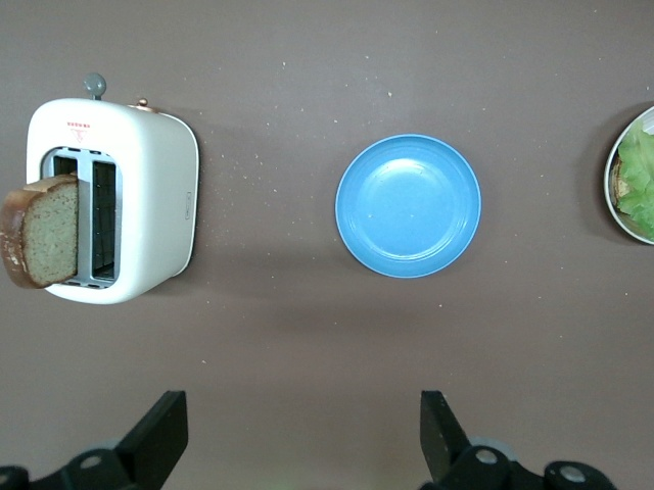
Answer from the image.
1. Would a rightward sideways sweep of the gripper, in the camera's view, be the direction that could clip the toaster?
No
2. If the gripper swept sideways toward the toaster, which of its sides, left or right, would the gripper reach last, as seen from the camera?
Left
